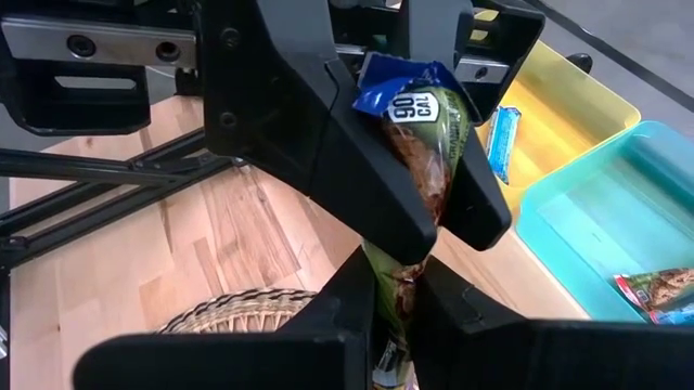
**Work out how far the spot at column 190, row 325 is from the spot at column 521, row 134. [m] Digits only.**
0.458

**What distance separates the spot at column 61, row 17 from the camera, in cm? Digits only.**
9.1

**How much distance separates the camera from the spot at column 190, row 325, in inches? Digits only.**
14.6

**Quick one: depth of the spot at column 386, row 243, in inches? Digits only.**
3.2

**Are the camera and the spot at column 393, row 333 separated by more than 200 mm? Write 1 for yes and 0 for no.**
0

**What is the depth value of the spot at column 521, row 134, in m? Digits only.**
0.461

